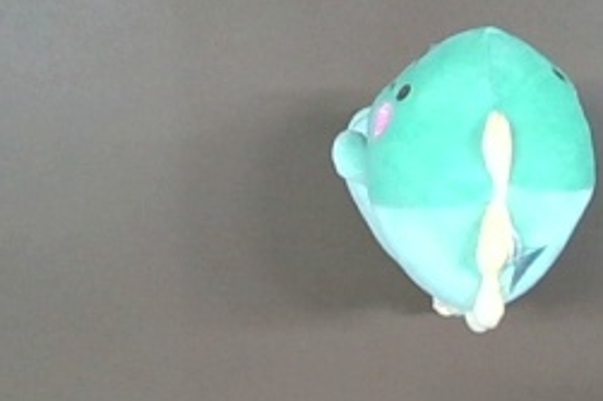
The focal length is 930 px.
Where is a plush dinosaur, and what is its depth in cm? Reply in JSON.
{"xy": [469, 159], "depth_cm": 38.8}
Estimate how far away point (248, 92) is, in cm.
56.1
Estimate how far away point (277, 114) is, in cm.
56.3
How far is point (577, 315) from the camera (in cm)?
57.7
